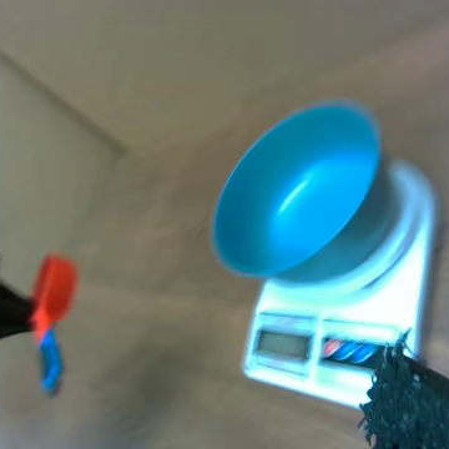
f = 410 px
Along the approach axis only, how far from the fingertips to the blue bowl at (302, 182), in inches? Just the number.

12.6

What is the distance between the camera and the white scale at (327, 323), in inches? Just the number.

13.4

What lateral offset separates the white scale from the gripper's fingertips, in inches?

4.8 right

